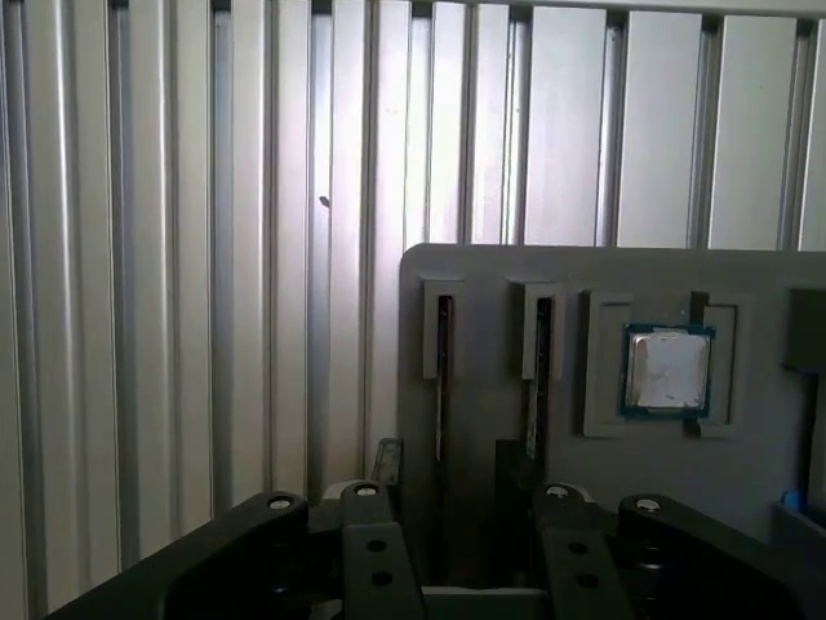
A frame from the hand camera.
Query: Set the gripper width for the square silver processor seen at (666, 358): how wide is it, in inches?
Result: 1.3 in.
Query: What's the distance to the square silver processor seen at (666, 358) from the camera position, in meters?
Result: 0.197 m.
